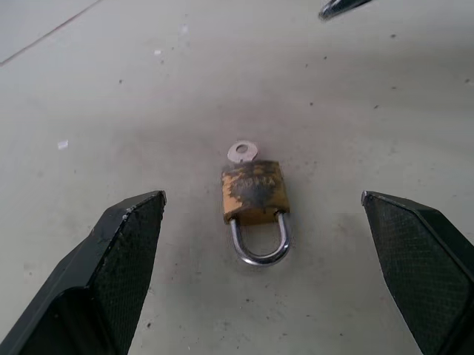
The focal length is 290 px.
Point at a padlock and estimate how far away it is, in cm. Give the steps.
Pixel: (254, 192)
Endpoints: (253, 161), (259, 265)
Size in the image = sqrt((259 - 253)^2 + (265 - 161)^2) = 104 px
Actual size ≈ 4.0 cm
Distance = focal length * actual size / size in the image = 290 * 4.0 / 104 = 11.2 cm
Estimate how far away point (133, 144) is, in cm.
14.3
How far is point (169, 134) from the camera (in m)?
0.145
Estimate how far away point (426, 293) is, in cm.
6.8
